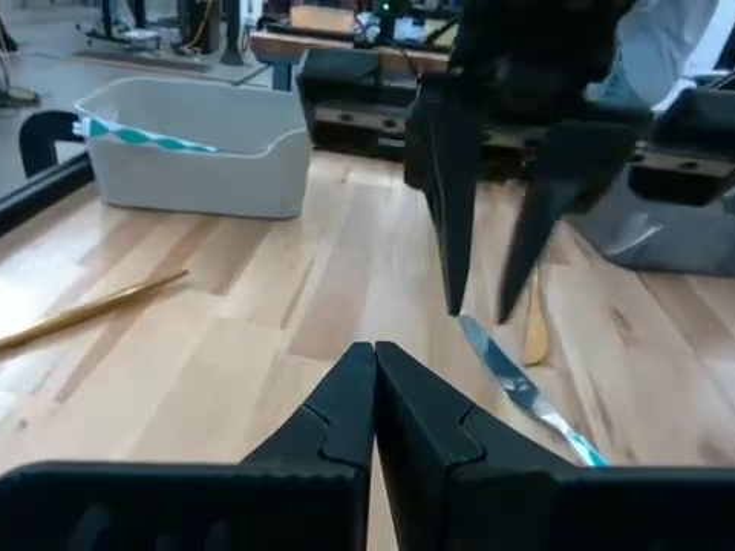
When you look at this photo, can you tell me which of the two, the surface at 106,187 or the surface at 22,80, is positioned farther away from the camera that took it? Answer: surface at 22,80
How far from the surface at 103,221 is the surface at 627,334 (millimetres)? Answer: 409
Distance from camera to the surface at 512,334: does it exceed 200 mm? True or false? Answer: True.
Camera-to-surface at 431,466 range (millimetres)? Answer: 66
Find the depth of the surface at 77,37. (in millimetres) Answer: 4926
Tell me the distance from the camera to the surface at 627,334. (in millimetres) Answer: 356
